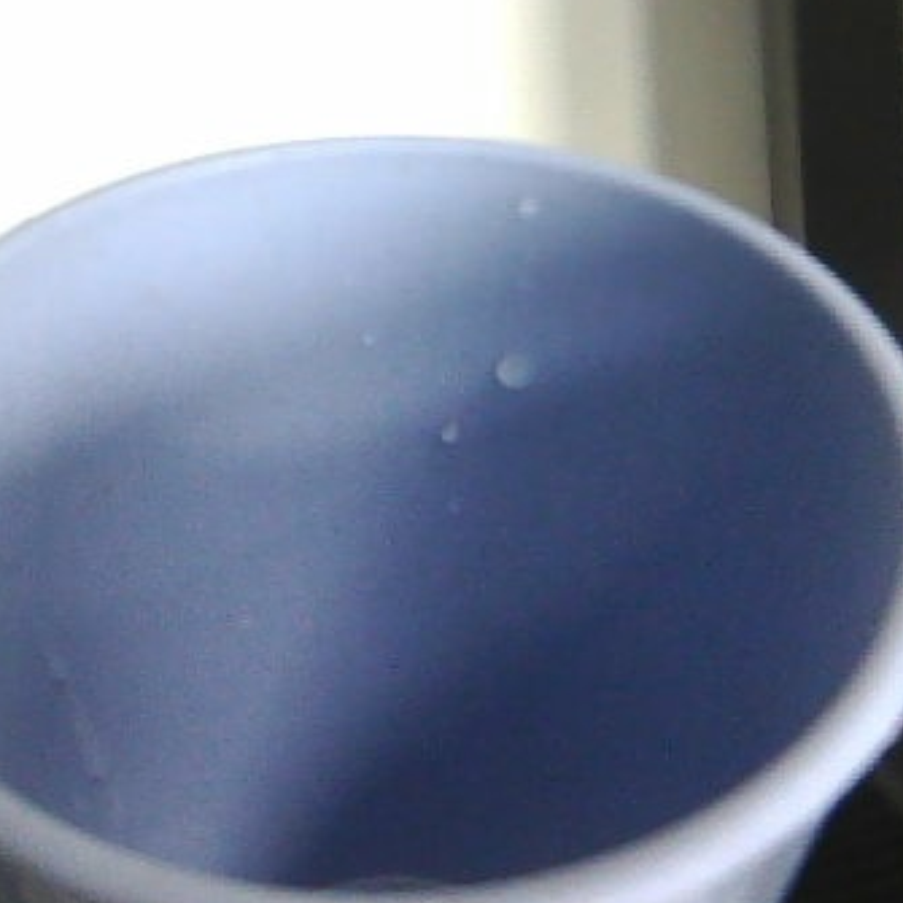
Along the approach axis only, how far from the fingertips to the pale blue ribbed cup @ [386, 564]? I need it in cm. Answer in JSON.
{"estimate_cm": 2.6}
